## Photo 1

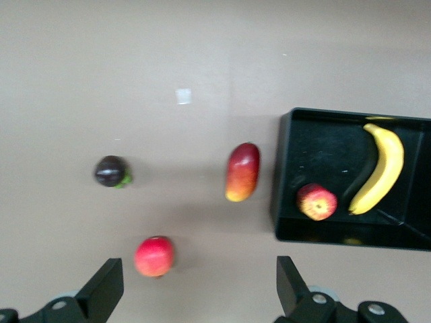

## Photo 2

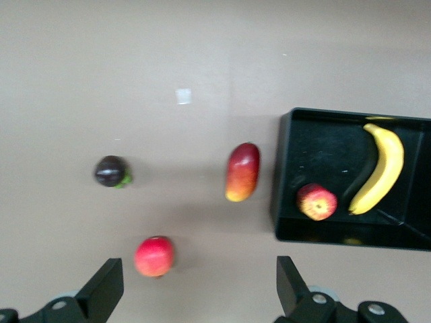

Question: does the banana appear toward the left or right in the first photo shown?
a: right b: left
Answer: a

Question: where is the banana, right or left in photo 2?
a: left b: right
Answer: b

